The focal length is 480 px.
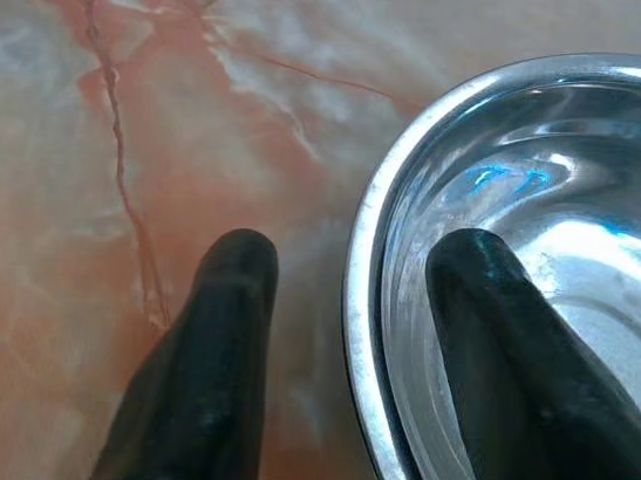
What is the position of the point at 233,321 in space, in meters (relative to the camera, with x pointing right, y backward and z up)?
(-0.013, -0.072, -0.012)

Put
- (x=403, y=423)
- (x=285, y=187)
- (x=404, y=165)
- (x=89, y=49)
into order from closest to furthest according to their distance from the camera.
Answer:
(x=403, y=423)
(x=404, y=165)
(x=285, y=187)
(x=89, y=49)

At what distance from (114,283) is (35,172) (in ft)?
0.171

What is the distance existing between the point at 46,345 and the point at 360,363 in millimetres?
95

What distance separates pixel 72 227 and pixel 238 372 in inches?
4.28

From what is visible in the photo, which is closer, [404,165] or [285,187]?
[404,165]

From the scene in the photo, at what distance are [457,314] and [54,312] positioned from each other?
0.370ft

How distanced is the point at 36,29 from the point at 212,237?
0.124m

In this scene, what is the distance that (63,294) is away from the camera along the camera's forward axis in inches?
5.43

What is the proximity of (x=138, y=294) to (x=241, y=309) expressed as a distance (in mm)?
75

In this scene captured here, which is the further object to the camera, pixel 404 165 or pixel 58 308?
pixel 58 308

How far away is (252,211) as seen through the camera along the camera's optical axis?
0.154m

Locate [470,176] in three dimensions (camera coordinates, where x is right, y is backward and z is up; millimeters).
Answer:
(45, -142, 19)

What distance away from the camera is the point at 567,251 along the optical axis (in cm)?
14.5

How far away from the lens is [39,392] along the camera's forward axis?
0.125 m

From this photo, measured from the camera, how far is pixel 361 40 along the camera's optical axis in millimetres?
196

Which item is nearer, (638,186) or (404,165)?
(404,165)

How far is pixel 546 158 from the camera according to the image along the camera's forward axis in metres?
0.141

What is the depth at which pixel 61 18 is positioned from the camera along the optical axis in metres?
0.194

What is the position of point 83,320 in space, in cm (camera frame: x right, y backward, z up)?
(-6.7, -13.5, -2.3)

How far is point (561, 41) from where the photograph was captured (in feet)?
0.667

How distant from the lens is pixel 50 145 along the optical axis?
0.163 m

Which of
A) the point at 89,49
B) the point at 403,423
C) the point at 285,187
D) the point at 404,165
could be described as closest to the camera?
the point at 403,423
